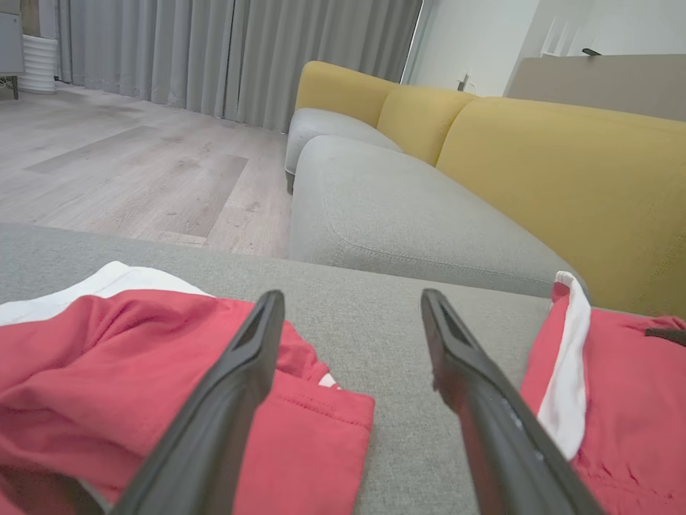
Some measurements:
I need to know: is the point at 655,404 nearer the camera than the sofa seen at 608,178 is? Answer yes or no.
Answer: Yes.
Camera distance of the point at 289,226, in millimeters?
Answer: 1387
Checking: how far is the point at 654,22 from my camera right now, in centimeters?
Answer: 127.4
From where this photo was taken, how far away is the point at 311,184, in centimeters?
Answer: 88.3
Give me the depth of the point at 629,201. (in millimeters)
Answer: 684
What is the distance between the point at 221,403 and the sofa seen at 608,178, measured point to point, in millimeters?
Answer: 923
